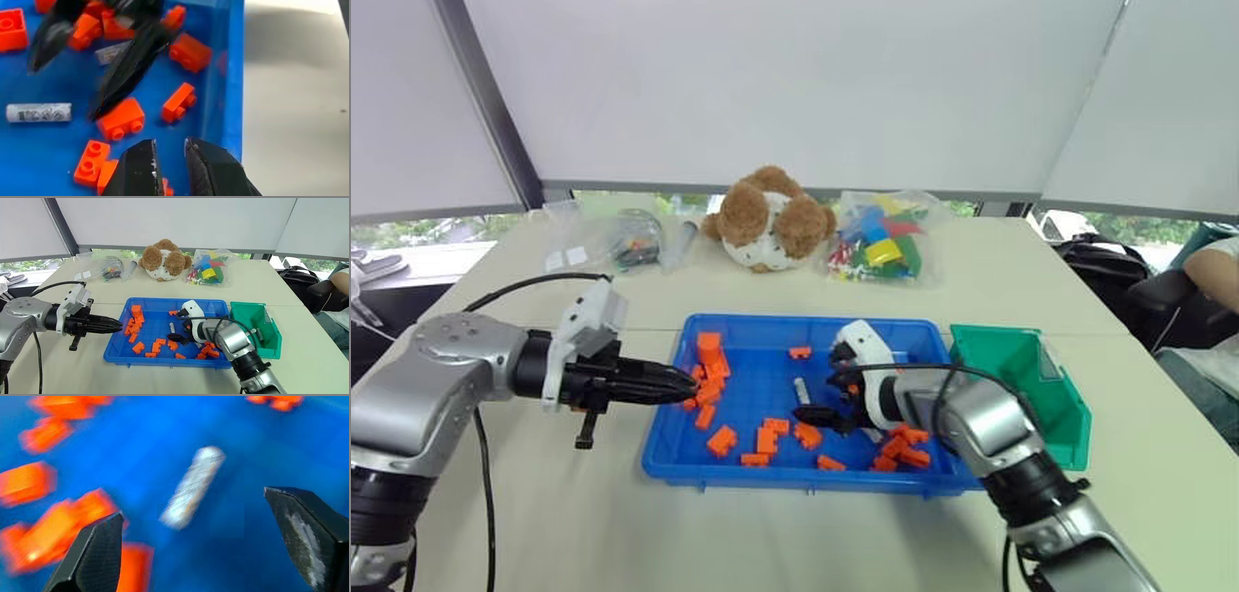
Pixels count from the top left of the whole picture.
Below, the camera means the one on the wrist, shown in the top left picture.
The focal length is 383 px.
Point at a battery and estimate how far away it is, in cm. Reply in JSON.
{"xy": [39, 112], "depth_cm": 26.8}
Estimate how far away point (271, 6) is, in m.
0.39
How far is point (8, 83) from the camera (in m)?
0.30
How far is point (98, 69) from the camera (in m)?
0.31
